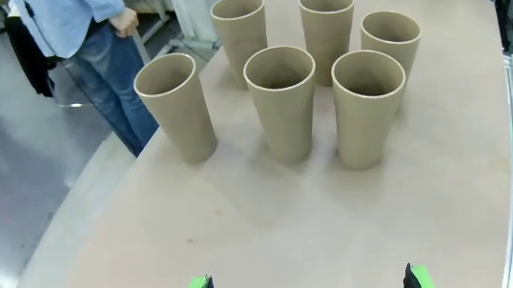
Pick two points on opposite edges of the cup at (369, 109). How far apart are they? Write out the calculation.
Physical span: about 7.4 cm
Opposite edges: (335, 112), (396, 107)
Span in the image = sqrt((396 - 335)^2 + (112 - 107)^2) = 61 px
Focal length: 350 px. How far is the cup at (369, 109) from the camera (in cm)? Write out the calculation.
Distance = focal length * physical span / span in the image = 350 * 7.4 / 61 = 42.5 cm
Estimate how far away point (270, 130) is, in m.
0.458
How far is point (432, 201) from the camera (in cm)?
45.4
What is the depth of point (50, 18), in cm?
83.3
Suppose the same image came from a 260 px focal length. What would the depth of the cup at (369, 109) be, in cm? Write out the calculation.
Distance = focal length * physical span / span in the image = 260 * 7.4 / 61 = 31.5 cm
